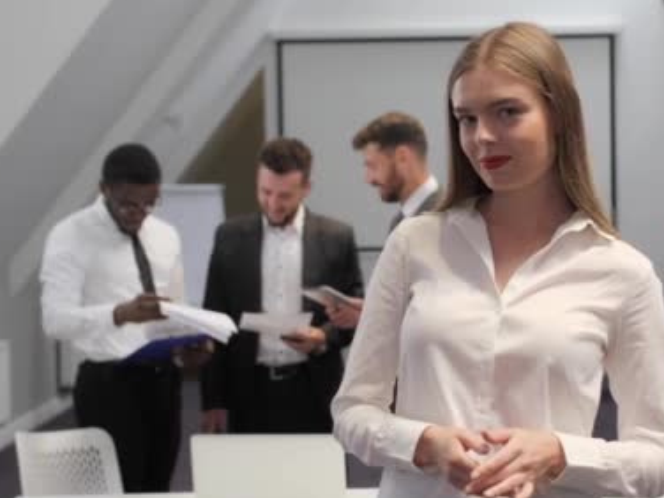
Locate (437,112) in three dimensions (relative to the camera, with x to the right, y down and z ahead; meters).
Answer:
(0.85, -1.11, 9.26)

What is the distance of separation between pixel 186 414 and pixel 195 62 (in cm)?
251

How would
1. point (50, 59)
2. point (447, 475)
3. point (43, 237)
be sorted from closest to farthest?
point (447, 475) < point (50, 59) < point (43, 237)

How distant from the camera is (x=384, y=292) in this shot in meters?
1.47

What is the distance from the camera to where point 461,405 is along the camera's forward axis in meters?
1.39

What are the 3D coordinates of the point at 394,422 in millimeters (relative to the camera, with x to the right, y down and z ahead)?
(77, 213, 1399)

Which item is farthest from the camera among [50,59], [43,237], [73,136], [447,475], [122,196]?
[43,237]

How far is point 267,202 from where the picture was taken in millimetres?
3532

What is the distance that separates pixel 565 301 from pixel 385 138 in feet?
7.33

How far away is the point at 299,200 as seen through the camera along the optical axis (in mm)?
3540

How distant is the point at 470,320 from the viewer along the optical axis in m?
1.38

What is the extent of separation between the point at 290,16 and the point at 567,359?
860 centimetres

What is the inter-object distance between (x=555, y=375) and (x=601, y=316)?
9cm

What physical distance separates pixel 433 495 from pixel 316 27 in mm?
8515

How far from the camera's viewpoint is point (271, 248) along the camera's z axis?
3594 mm

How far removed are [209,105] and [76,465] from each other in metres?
7.29

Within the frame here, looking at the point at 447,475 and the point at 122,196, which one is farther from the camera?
the point at 122,196

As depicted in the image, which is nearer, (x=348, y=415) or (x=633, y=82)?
(x=348, y=415)

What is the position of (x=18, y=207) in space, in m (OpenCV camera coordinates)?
(-1.62, -0.21, 6.01)

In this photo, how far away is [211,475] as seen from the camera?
2298mm

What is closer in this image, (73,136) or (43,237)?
(73,136)

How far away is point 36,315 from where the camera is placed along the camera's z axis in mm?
7735

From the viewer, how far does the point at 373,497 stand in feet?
8.55
